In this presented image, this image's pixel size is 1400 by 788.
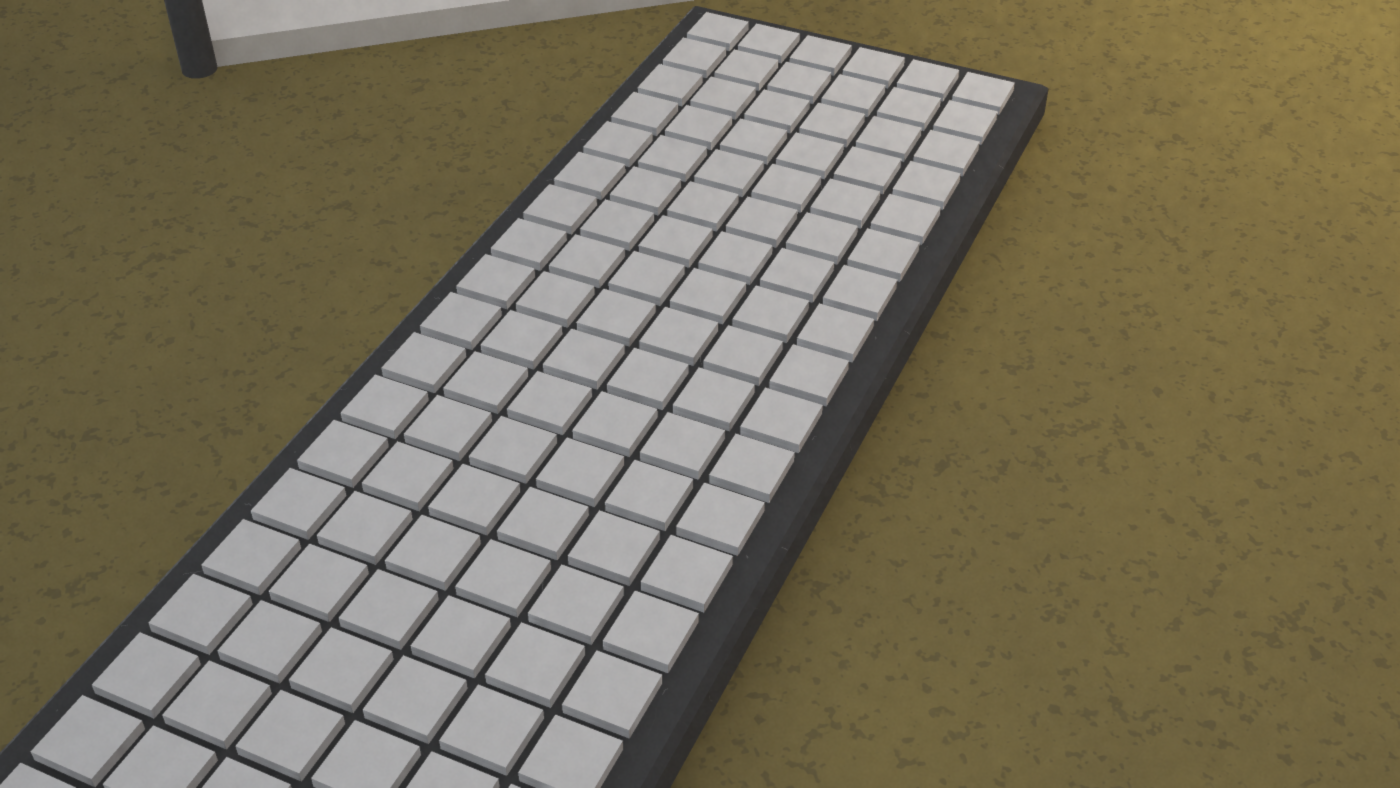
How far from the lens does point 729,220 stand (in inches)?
18.90

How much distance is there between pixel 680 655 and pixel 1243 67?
1.098 feet

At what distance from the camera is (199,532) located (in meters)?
0.407

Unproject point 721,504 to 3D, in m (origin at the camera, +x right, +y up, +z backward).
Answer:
(0.005, -0.027, -0.390)

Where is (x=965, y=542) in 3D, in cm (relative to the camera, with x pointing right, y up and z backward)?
(6.6, -3.7, -40.4)

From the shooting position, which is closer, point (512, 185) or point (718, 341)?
point (718, 341)

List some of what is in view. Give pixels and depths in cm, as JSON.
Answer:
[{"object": "keyboard", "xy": [569, 446], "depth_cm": 40.5}]

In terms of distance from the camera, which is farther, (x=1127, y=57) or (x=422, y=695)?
(x=1127, y=57)

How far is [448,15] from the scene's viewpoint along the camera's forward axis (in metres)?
0.583

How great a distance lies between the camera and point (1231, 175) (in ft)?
1.710

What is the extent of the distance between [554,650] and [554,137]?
0.755ft

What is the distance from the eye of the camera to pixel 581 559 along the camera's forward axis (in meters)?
0.377

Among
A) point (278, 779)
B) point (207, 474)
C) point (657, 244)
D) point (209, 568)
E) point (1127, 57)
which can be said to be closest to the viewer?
point (278, 779)

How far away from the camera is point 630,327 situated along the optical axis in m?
0.439

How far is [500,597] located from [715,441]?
0.071 meters

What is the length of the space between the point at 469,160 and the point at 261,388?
12.0 cm

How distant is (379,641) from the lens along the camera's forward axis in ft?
1.192

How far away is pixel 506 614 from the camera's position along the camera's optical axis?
0.369 m
